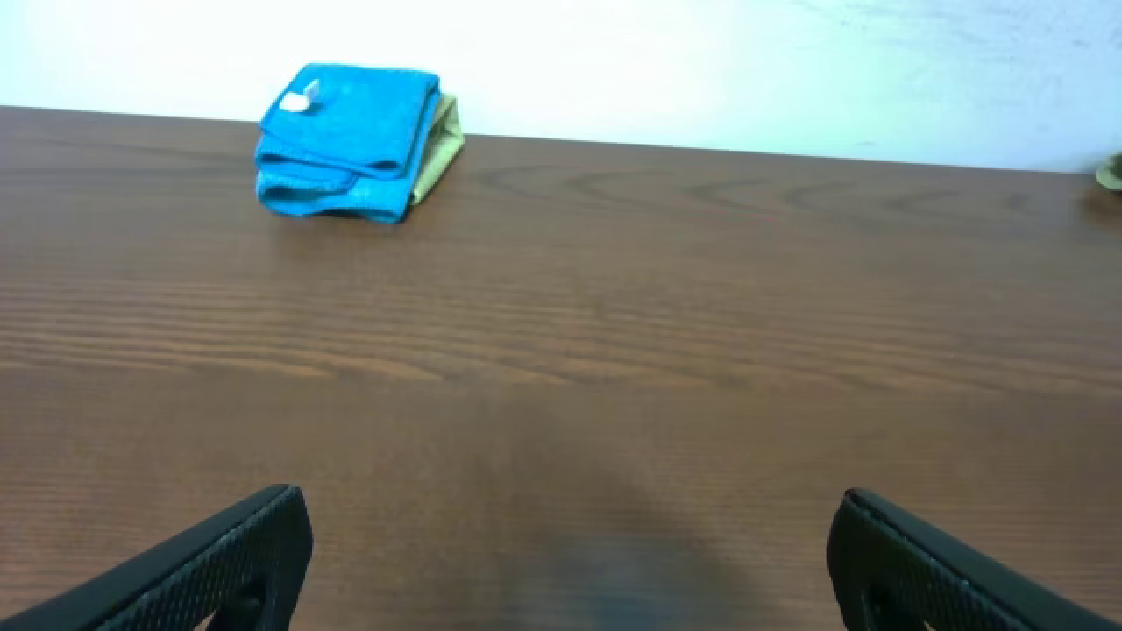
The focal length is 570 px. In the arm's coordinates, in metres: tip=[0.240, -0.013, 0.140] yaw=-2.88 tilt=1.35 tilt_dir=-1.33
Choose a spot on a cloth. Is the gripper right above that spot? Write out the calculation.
Cloth: pixel (340, 156)
Spot straight below the gripper: below the picture
Error right in the picture ≈ -0.160 m
Error up in the picture ≈ 0.356 m
Picture right, in the arm's axes = (cos(yaw), sin(yaw)) = (cos(-2.88), sin(-2.88)) = (-0.966, -0.259)
Picture up, in the arm's axes = (-sin(yaw), cos(yaw)) = (0.259, -0.966)
Move = error right · picture right + error up · picture up = -0.160 · (-0.966, -0.259) + 0.356 · (0.259, -0.966) = (0.247, -0.302) m
Target = tip + move = (0.240, -0.013) + (0.247, -0.302) = (0.487, -0.315) m
Length of the move = √(0.247² + (-0.302)²) = 0.390 m
Lined up (within 0.02 m)? 0.390 ≥ 0.02, so no
